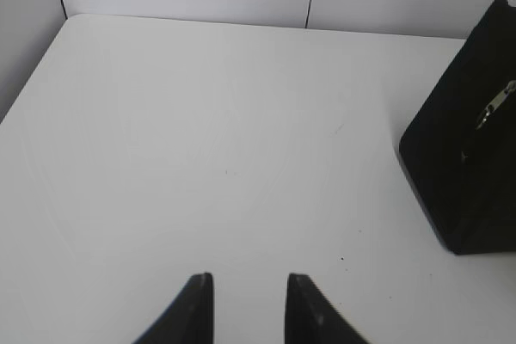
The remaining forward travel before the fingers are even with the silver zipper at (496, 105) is 9.7 inches.
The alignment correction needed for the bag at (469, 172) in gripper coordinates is 7.7 inches to the right and 1.6 inches down.
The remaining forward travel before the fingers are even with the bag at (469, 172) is 10.3 inches.
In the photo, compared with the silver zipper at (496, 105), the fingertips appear lower.
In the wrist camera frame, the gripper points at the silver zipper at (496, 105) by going up.
